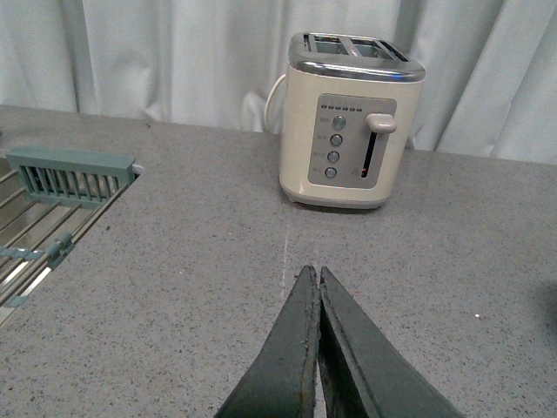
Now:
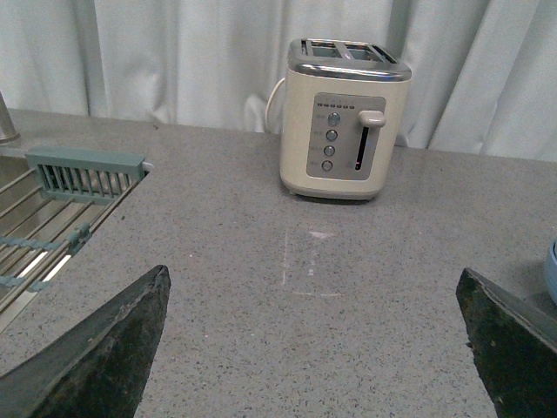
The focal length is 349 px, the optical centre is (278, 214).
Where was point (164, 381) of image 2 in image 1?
out of view
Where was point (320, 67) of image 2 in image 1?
[324, 65]
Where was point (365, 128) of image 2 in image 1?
[374, 133]
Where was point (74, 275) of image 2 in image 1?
[50, 296]
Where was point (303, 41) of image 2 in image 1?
[305, 35]
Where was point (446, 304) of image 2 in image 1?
[461, 331]
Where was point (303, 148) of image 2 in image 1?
[305, 153]
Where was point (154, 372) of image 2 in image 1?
[134, 415]
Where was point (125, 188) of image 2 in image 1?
[114, 192]
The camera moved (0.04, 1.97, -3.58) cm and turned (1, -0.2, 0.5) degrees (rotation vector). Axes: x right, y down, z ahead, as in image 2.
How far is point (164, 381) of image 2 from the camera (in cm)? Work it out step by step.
Same point in image 1: out of view, so can't triangulate
Depth ≈ 26.2 cm
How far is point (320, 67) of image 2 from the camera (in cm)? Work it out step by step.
Same point in image 1: (324, 65)
Lens distortion: small
Without the rotation = (324, 65) rotated by (-1, 0.2, -0.5) degrees = (324, 72)
Disparity in y = 72 − 67 = 5 px, too small to triangulate
Depth ≈ 39.3 cm
